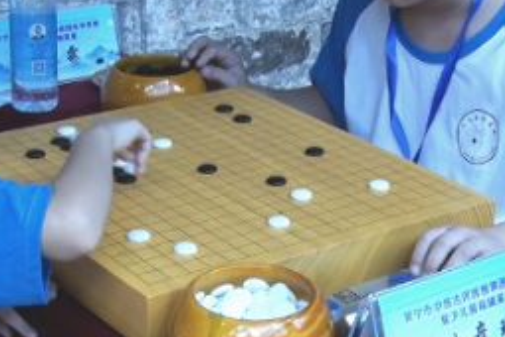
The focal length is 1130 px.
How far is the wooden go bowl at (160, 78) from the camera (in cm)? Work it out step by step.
Endpoints: (101, 97), (203, 77)
True span ≈ 15.5 cm
Span in pixels = √((203 − 101)² + (97 − 77)²) = 104 px
Distance from the camera = focal length × true span ÷ span in pixels = 1130 × 15.5 ÷ 104 = 168.4 cm
